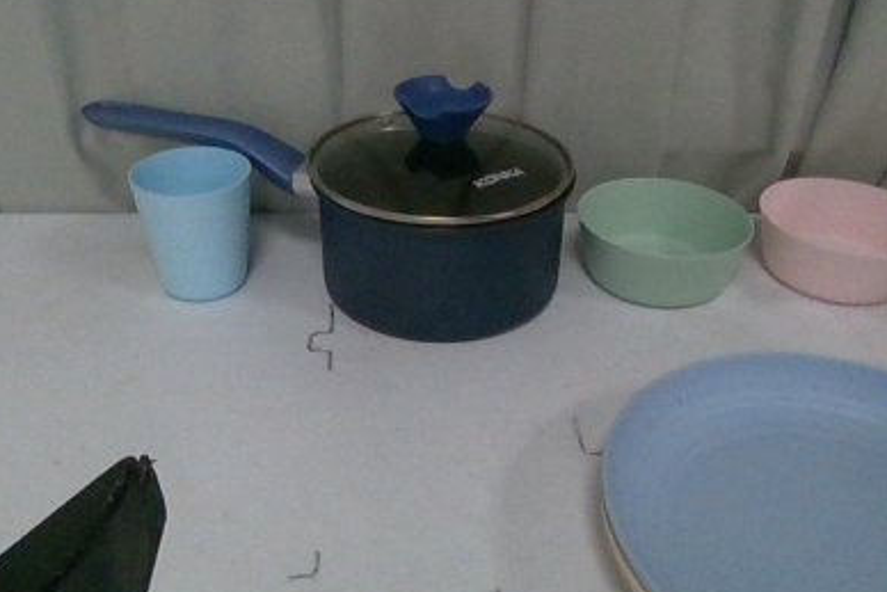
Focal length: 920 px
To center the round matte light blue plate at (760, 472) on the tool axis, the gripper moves 15.6 cm right and 24.5 cm down.
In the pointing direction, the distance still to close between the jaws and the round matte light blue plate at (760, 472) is 26.8 cm.
